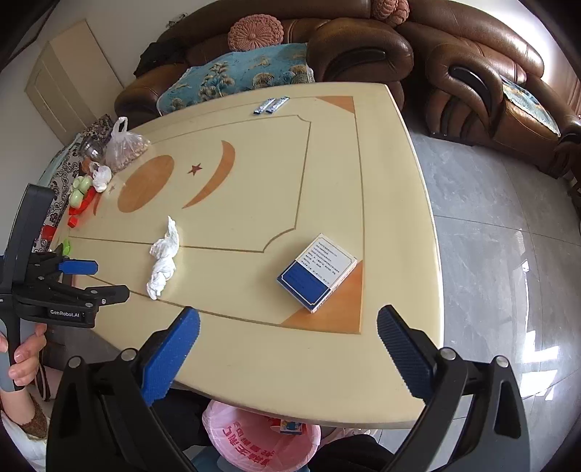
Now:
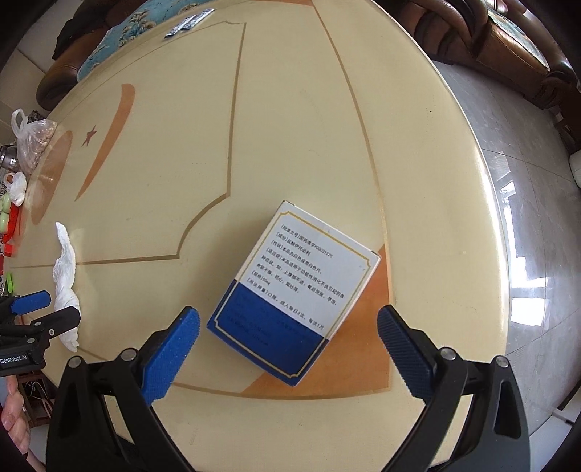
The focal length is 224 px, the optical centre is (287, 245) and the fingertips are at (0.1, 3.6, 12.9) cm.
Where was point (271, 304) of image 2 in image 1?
[308, 271]
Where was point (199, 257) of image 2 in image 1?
[275, 253]
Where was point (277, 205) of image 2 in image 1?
[317, 234]
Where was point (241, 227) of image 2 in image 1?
[299, 243]
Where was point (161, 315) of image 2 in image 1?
[244, 280]
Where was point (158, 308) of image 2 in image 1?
[244, 276]
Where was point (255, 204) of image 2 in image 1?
[307, 235]
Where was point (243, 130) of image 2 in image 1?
[305, 198]
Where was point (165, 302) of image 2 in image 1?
[250, 273]
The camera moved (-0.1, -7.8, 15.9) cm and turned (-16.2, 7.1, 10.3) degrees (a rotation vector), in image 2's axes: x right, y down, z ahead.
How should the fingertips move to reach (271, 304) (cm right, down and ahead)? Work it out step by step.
Match in image 1: (308, 271)
Lens distortion: small
Without the rotation = (308, 271) rotated by (16.2, -7.1, -10.3) degrees = (279, 206)
Disparity in y = 206 - 304 = -98 px
Pixels from centre = 206 - 245 = -39 px
Depth = (focal length * move down - pixels from centre * move ahead) / disparity = (224 * (-7.8) - (-39) * 15.9) / (-98) = (-1747.2 - (-620.1)) / (-98) = -1127.1 / (-98) = 11.5 cm
Right of the camera = (x - centre x) * depth / focal length = (271 - 287) * 11.5 / 224 = -0.8 cm
Down from the camera = (y - centre y) * depth / focal length = (304 - 245) * 11.5 / 224 = 3.0 cm
Offset = (right, down, depth) - fingertips = (-0.8, 3.0, 11.5) - (0.1, 3.6, 12.9) = (-0.9, -0.6, -1.4) cm
Between the fingers? yes
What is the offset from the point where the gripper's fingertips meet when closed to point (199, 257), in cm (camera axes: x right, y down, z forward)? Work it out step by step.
Match in image 1: (275, 253)
Lens distortion: small
Without the rotation = (275, 253) rotated by (16.2, -7.1, -10.3) degrees = (242, 193)
Disparity in y = 193 - 257 = -64 px
Pixels from centre = 193 - 245 = -52 px
Depth = (focal length * move down - pixels from centre * move ahead) / disparity = (224 * (-7.8) - (-52) * 15.9) / (-64) = (-1747.2 - (-826.8)) / (-64) = -920.4 / (-64) = 14.4 cm
Right of the camera ≈ -6.0 cm
Down from the camera ≈ 0.8 cm
Offset = (right, down, depth) - fingertips = (-6.0, 0.8, 14.4) - (0.1, 3.6, 12.9) = (-6.1, -2.8, 1.5) cm
Between the fingers? no
